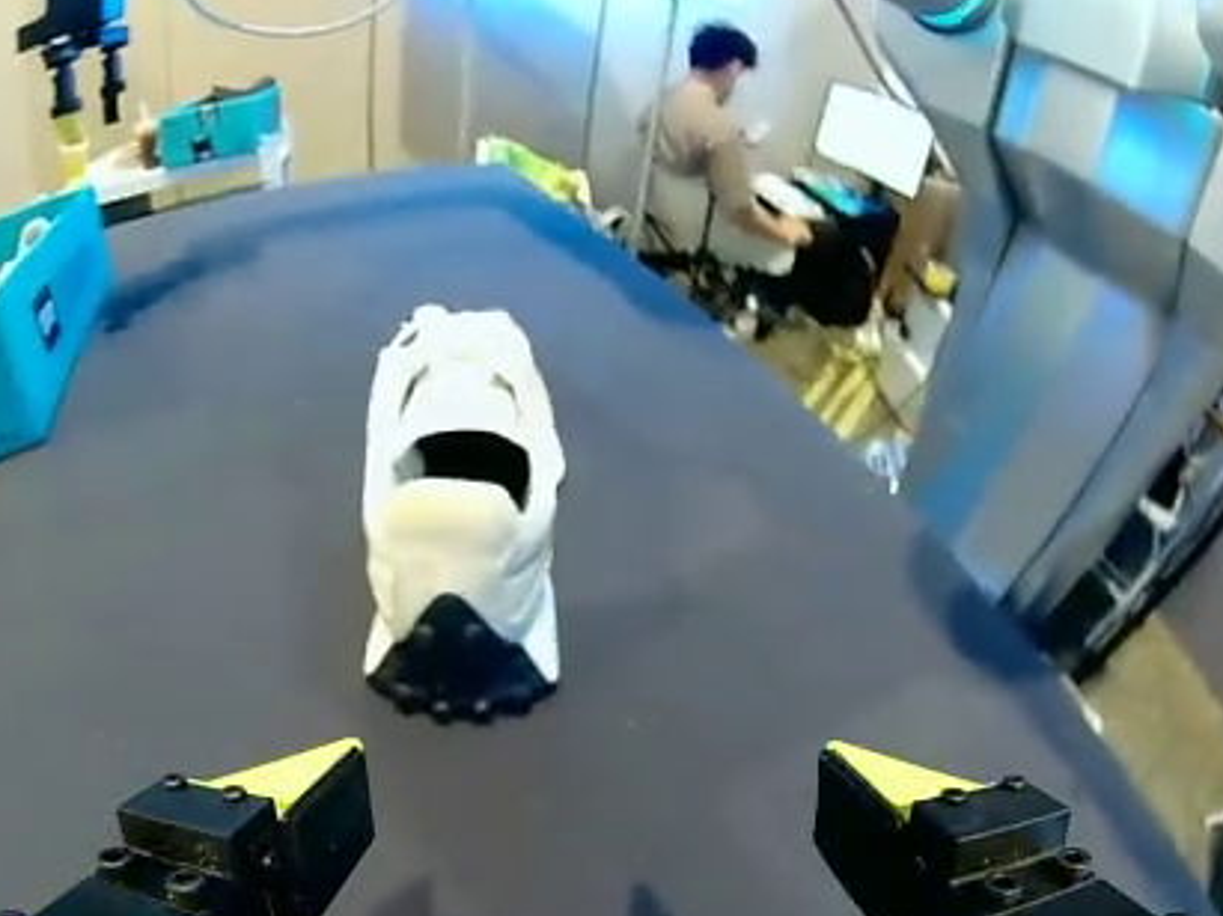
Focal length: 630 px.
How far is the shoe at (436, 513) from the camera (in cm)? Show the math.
Real size: about 7.5 cm
Edge pixels: (363, 512), (550, 517)
Apparent size = sqrt((550 - 363)^2 + (517 - 512)^2) = 187 px
Depth = focal length * real size / apparent size = 630 * 7.5 / 187 = 25.3 cm
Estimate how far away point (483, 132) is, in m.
1.964
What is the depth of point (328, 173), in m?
1.989
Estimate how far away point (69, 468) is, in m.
0.355
